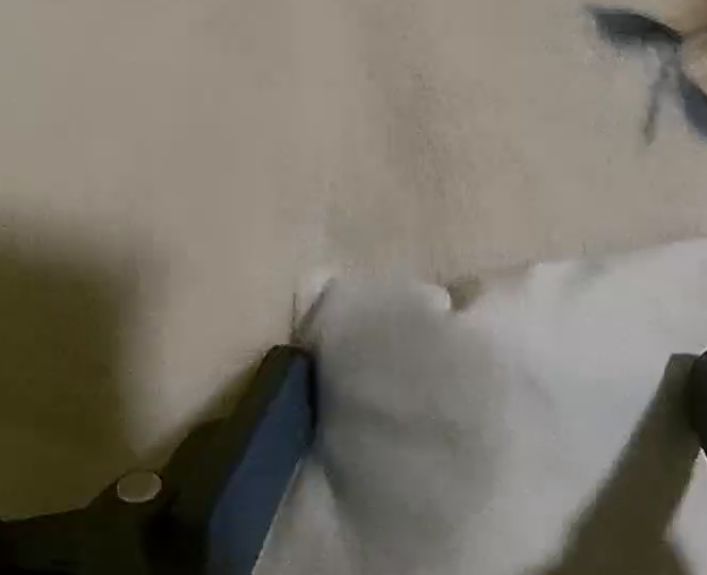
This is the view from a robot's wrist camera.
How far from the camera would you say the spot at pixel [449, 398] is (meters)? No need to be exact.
0.10

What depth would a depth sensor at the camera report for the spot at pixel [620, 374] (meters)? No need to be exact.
0.10

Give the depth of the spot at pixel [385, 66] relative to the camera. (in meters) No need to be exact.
0.10

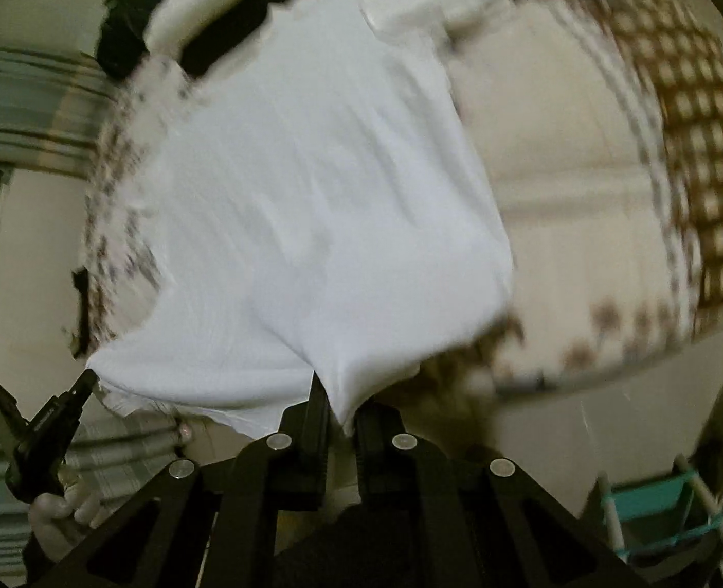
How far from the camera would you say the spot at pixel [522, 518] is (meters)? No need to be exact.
0.05

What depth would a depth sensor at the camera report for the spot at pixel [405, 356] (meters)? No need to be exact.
0.09

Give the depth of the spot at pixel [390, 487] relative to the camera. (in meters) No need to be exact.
0.06

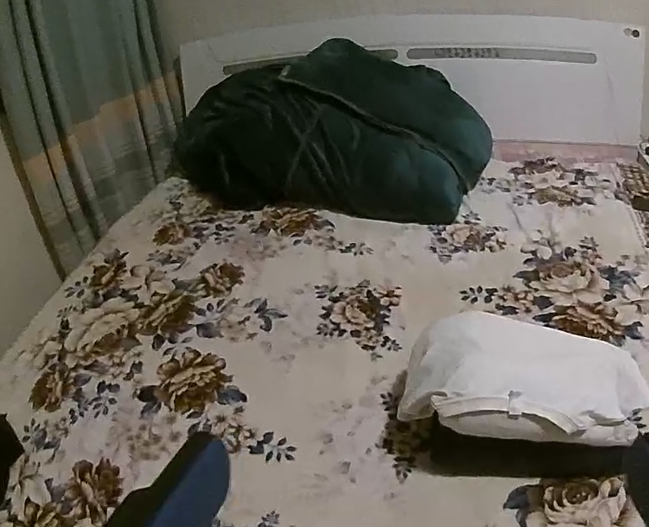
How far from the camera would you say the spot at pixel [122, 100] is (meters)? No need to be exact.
1.61

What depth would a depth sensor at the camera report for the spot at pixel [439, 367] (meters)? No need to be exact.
0.66

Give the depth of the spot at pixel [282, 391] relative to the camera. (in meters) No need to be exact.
0.85

